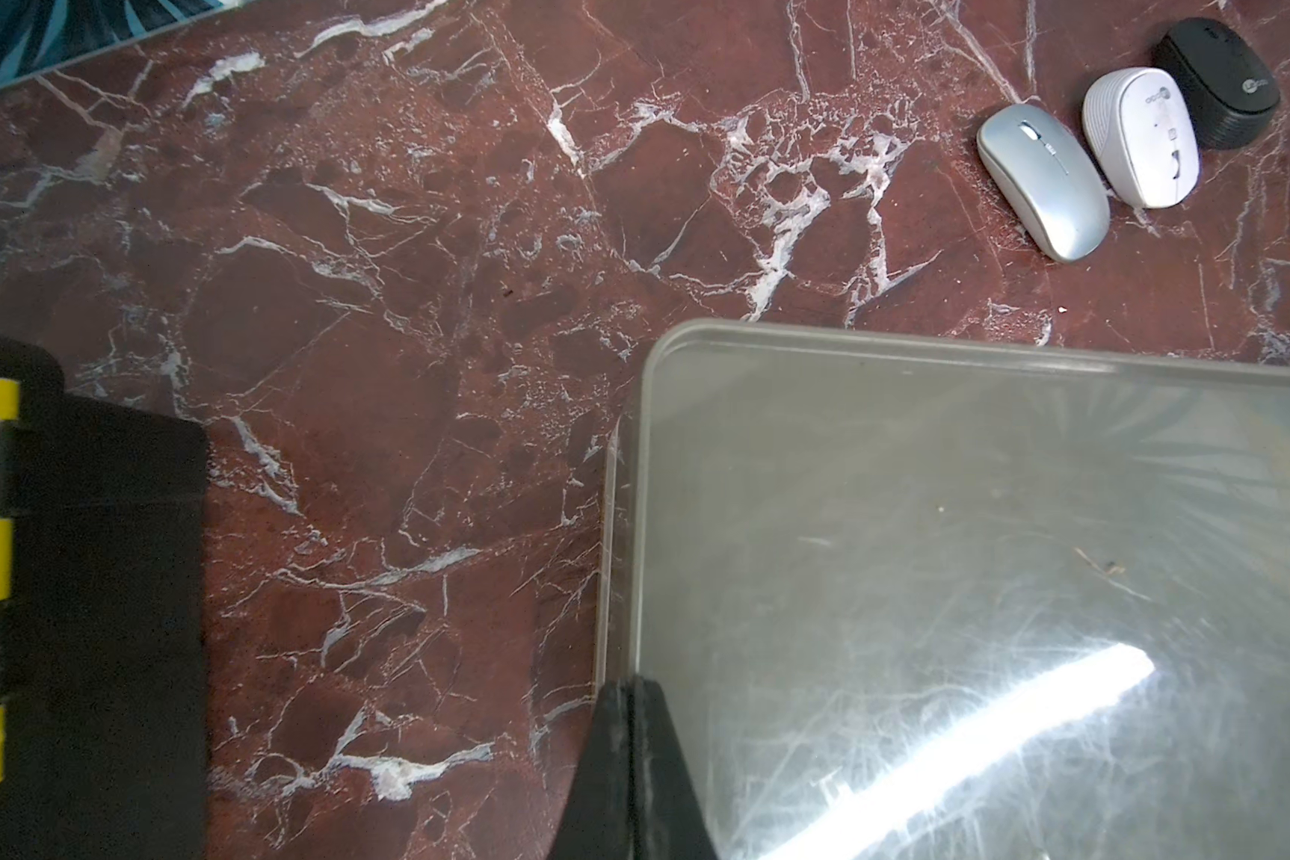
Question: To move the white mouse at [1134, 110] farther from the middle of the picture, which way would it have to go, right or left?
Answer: right

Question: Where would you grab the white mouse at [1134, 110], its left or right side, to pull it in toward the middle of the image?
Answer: left

